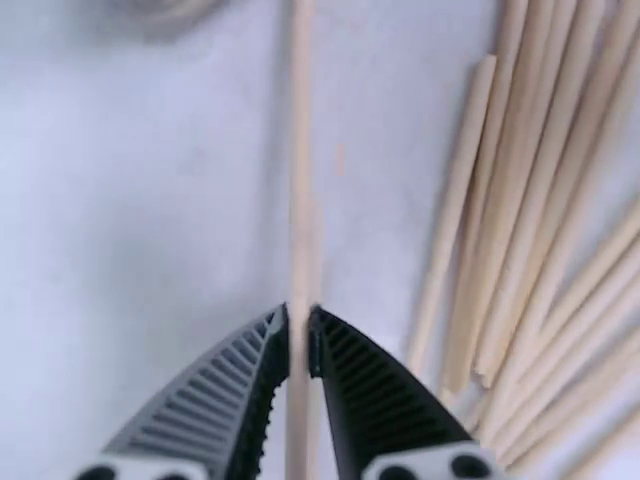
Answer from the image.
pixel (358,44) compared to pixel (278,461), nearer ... pixel (358,44)
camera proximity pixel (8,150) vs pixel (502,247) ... pixel (502,247)
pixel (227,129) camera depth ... 14 cm
